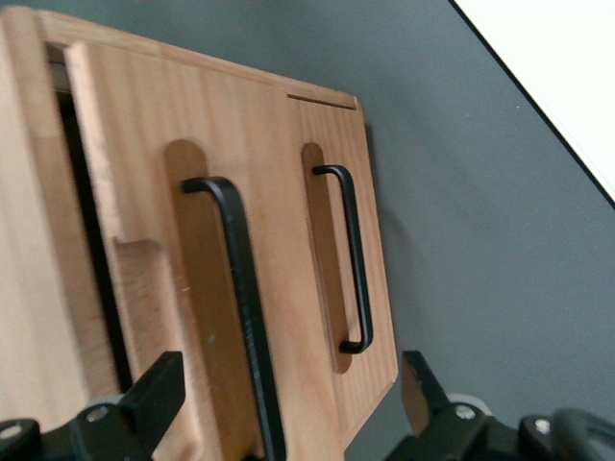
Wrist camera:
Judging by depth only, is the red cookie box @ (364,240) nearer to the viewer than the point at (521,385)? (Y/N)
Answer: Not found
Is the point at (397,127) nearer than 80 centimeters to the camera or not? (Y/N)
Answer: Y
